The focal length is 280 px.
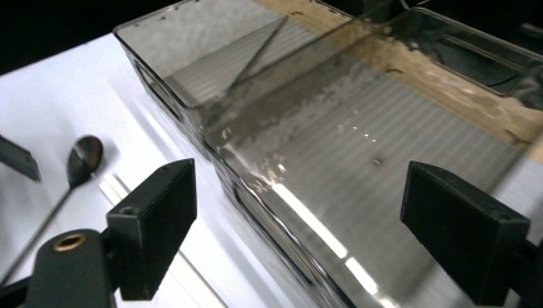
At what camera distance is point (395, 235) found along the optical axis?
0.221 metres

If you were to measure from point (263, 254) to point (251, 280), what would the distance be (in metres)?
0.020

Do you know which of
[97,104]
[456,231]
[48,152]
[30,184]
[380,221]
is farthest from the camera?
[97,104]

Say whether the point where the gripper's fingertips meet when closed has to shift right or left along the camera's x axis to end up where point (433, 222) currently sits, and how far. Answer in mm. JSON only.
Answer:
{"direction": "right", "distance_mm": 40}

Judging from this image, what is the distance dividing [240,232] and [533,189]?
252mm

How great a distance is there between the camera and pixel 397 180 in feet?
0.817

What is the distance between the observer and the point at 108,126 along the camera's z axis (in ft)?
1.005

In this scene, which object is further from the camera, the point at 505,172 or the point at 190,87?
the point at 190,87

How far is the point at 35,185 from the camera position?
0.266 metres

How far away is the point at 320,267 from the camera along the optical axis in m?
0.140

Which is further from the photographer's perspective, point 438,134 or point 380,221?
point 438,134

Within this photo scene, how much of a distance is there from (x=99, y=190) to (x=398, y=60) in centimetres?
34.6

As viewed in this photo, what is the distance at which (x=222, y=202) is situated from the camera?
0.246 m

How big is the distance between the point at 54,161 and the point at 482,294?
348 millimetres

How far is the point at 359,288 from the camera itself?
0.658 ft

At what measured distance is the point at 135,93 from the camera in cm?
33.5

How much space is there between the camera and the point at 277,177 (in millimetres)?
257

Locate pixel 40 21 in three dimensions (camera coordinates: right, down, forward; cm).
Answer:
(-32.8, -18.9, 39.4)

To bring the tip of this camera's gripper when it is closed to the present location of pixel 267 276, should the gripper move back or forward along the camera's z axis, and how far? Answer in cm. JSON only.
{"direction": "forward", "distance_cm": 9.7}

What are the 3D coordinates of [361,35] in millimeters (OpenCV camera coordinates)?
(96, -126, 295)

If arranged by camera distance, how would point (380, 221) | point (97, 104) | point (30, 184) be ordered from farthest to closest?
point (97, 104) > point (30, 184) > point (380, 221)

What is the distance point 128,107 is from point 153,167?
0.321 ft

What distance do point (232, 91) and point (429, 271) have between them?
0.657 feet

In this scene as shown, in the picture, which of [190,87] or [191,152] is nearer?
[191,152]

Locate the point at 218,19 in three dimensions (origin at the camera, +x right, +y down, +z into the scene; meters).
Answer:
(-0.067, -0.169, 0.350)

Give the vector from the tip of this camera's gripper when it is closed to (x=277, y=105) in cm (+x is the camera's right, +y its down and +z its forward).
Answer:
(-0.4, -4.7, 12.0)

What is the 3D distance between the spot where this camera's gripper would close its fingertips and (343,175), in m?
0.155
